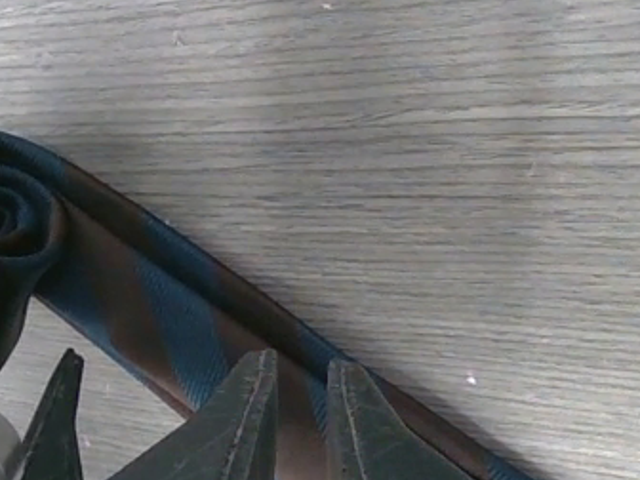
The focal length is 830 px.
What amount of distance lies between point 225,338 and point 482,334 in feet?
0.23

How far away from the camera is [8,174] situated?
0.24 metres

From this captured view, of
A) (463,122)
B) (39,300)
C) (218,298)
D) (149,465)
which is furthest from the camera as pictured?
(39,300)

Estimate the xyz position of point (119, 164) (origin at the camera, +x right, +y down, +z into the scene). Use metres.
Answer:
(-0.060, -0.022, 0.249)

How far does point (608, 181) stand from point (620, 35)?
0.03 meters

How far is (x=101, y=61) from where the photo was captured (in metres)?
0.24

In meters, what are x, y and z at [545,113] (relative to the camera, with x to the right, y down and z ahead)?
(0.053, -0.029, 0.195)

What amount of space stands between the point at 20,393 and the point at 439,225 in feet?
0.54

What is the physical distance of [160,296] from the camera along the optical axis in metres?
0.24

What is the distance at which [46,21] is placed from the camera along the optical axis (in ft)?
0.82

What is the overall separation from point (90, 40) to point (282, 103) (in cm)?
6.6

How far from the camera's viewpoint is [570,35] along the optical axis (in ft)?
0.62

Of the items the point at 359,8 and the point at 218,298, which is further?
the point at 218,298

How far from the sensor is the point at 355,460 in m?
0.10

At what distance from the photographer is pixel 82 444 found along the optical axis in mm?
277

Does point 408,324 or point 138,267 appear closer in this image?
point 408,324

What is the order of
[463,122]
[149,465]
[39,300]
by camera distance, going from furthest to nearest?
[39,300] → [463,122] → [149,465]

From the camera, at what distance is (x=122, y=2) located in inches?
9.37

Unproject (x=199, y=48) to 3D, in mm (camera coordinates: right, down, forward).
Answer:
(-34, -53, 231)

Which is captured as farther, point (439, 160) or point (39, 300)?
point (39, 300)

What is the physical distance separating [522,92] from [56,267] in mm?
145

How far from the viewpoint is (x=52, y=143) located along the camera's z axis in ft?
0.85
